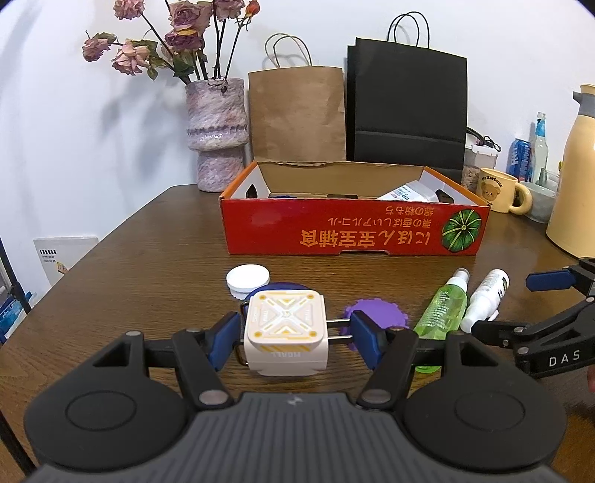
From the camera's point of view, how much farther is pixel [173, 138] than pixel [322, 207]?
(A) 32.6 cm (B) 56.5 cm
(A)
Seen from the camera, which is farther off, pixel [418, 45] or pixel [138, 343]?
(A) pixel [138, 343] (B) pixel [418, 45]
(B)
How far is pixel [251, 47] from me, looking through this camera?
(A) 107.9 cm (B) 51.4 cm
(B)
